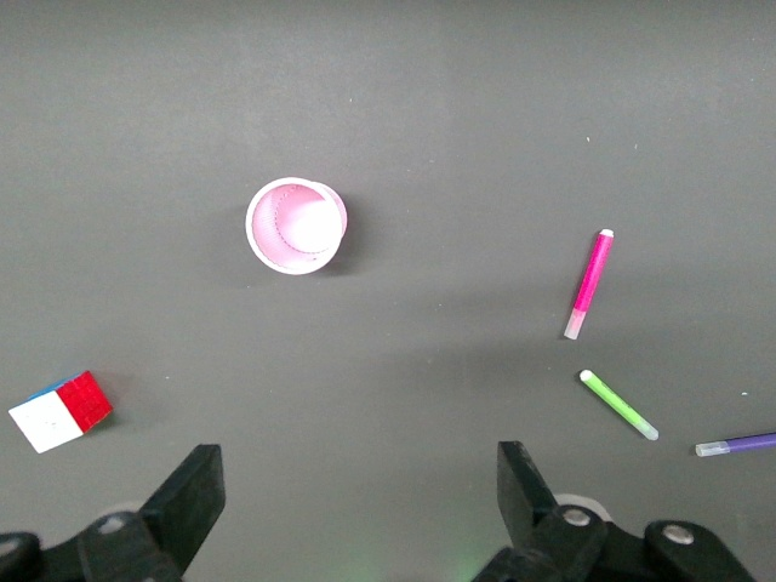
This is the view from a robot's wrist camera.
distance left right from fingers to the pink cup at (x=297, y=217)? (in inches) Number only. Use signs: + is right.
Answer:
-3.8
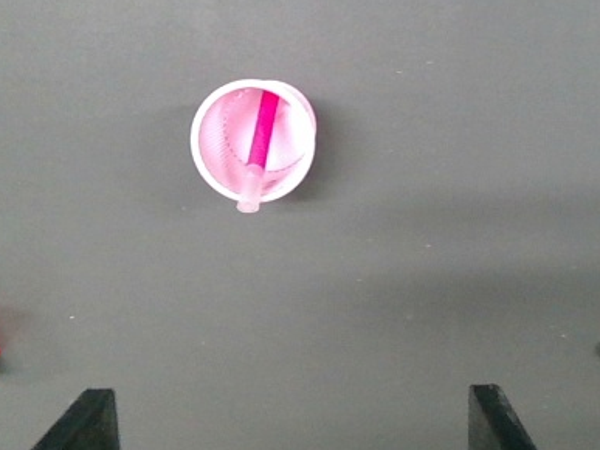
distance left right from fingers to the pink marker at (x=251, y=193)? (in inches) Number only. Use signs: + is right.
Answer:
-2.0
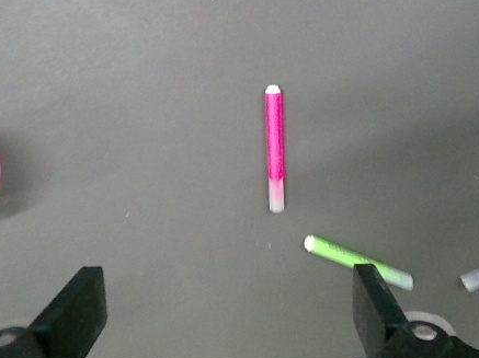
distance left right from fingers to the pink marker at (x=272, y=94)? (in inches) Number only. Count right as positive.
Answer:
+1.0
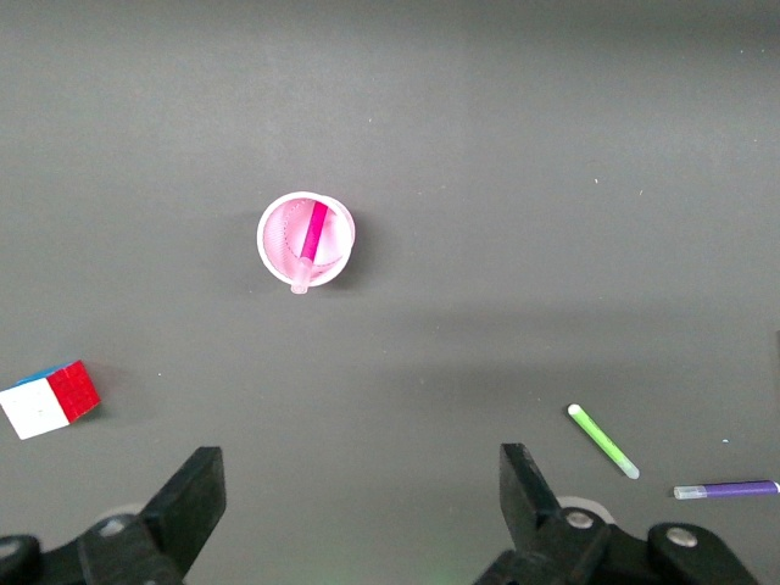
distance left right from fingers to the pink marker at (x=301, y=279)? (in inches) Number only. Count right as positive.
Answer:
-3.1
